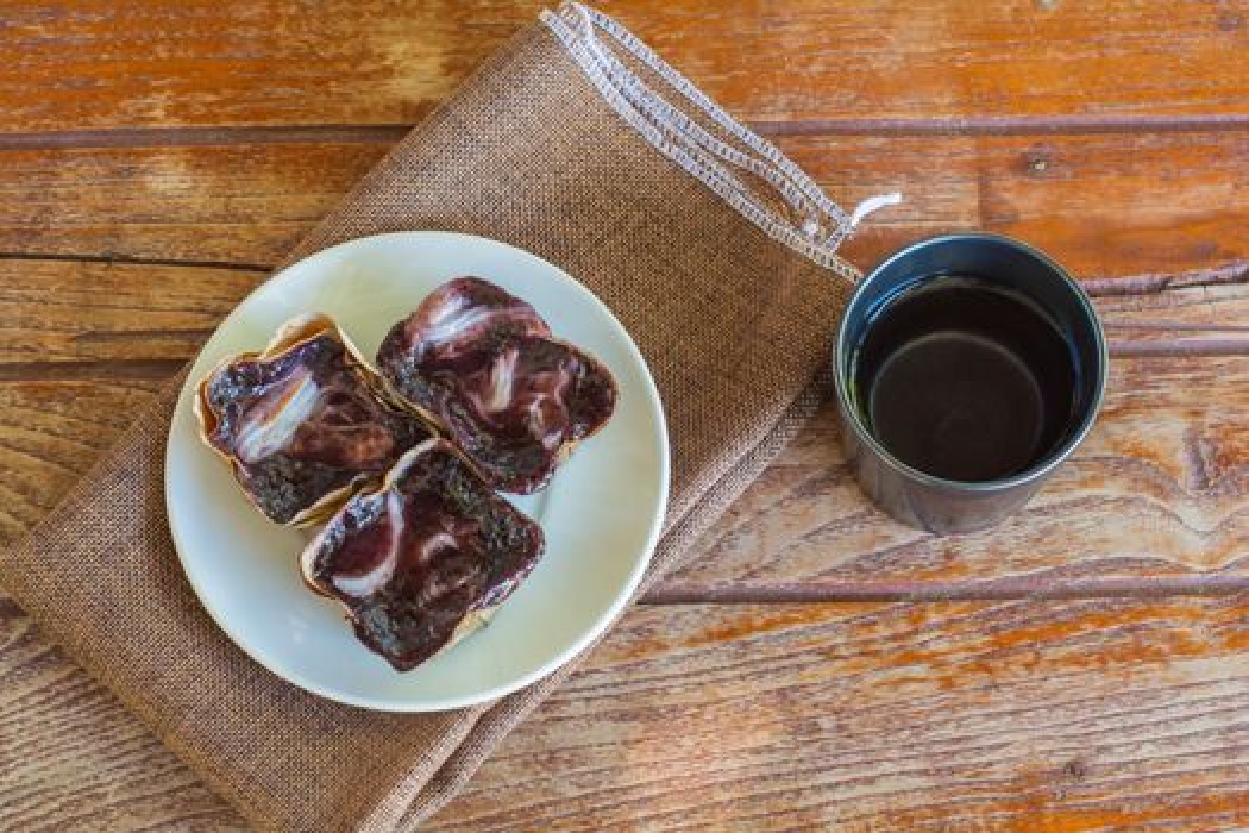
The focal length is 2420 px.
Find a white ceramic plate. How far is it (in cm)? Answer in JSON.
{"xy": [569, 512], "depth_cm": 76.0}
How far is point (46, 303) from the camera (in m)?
0.817
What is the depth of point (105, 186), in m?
0.829
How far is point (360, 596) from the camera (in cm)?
73.1
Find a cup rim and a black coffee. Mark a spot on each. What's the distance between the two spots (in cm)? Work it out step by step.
Cup rim: at (995, 481), depth ≈ 71.3 cm
Black coffee: at (964, 379), depth ≈ 76.5 cm
Offset in the image plane ≈ 3.1 cm
Depth offset = 76.5 - 71.3 = 5.2 cm
Straight-line distance = sqrt(offset in the image plane^2 + depth offset^2) = sqrt(3.1^2 + 5.2^2) = 6.1 cm
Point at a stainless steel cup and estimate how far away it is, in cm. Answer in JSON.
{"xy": [1014, 277], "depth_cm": 74.8}
